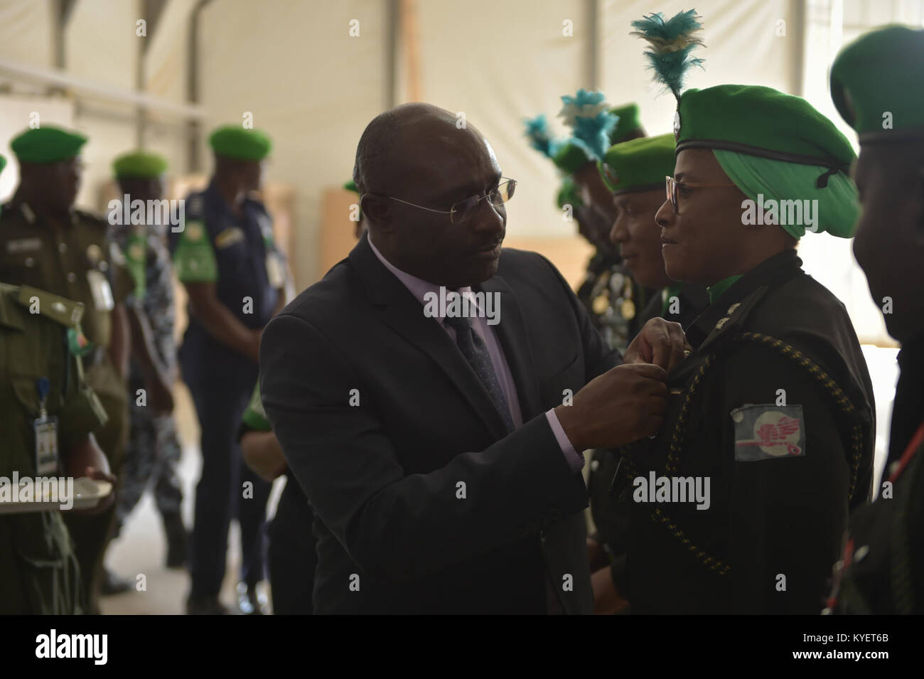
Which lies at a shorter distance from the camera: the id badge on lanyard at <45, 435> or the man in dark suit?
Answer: The man in dark suit
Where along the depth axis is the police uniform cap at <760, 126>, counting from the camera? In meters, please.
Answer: Approximately 1.86 metres
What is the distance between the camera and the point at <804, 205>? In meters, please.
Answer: Approximately 1.85 metres
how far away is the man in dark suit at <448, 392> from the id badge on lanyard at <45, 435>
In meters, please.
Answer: Approximately 1.04 metres
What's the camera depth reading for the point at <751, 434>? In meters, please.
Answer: Approximately 1.75 metres
